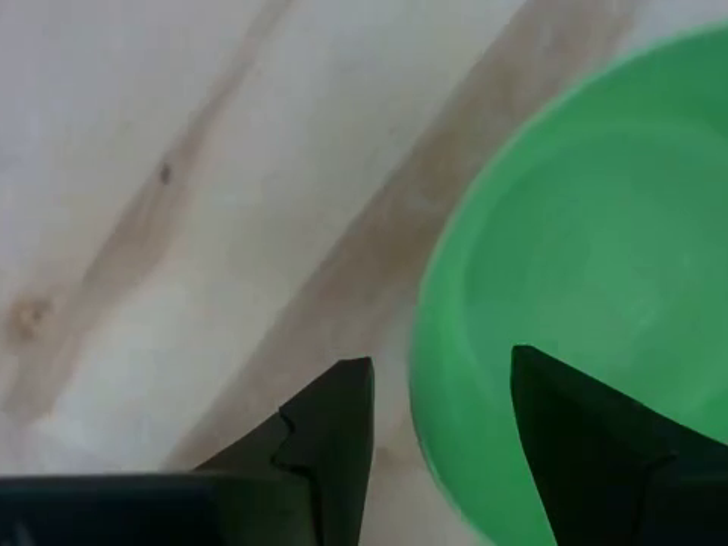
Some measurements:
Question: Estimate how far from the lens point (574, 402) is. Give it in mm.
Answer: 74

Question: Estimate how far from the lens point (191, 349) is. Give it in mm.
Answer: 135

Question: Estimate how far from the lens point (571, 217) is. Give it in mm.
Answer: 130

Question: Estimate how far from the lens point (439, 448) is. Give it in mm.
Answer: 122

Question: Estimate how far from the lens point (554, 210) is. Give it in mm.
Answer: 129

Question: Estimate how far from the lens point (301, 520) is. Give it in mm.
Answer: 54

